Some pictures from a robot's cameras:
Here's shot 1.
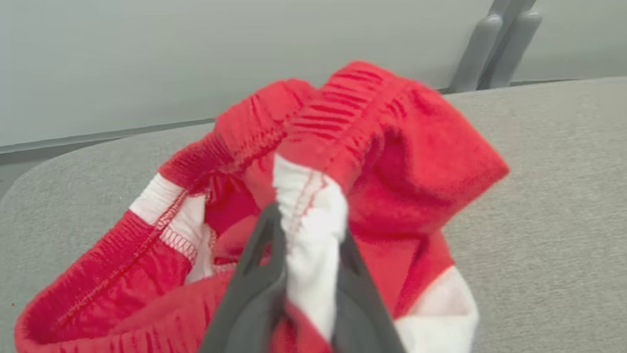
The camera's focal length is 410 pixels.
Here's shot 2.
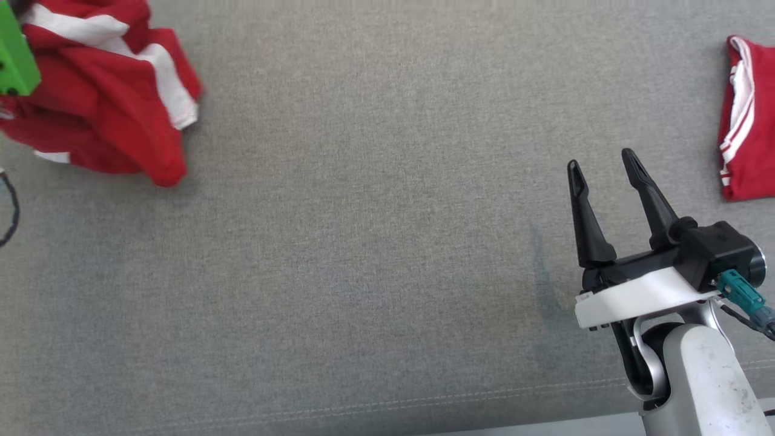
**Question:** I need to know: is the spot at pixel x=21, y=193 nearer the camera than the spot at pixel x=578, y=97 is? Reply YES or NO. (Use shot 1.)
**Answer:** YES

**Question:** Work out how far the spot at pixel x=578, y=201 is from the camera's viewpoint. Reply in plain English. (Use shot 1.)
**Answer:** It's roughly 33.0 centimetres from the lens.

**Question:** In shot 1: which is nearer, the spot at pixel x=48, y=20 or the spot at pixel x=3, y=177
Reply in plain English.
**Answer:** The spot at pixel x=48, y=20 is closer.

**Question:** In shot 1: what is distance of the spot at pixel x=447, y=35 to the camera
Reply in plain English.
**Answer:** I'd estimate 65.5 centimetres.

